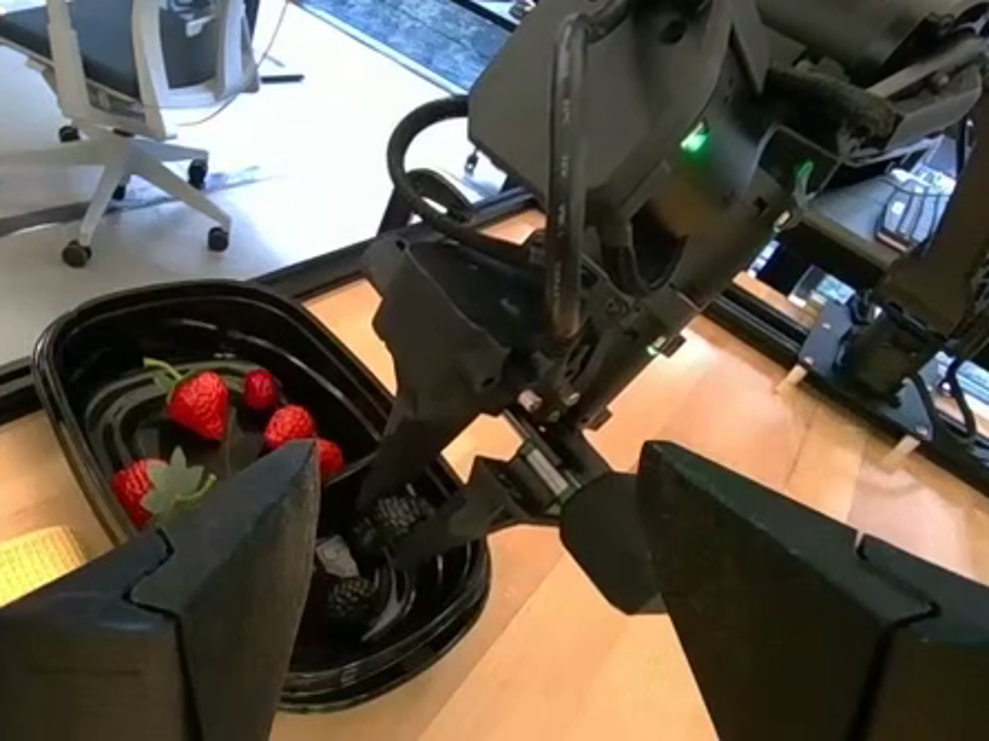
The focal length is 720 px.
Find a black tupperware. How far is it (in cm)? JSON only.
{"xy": [186, 321], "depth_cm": 39.0}
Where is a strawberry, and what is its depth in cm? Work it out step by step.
Position in the image: (202, 394)
Edges: (169, 405), (228, 405)
Span in pixels = 228 − 169 = 59 px
Actual span ≈ 3.0 cm
Depth = focal length × actual span / span in pixels = 720 × 3.0 / 59 = 36.6 cm
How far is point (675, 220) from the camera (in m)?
0.219
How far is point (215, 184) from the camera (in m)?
2.351
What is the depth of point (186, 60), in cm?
171.2
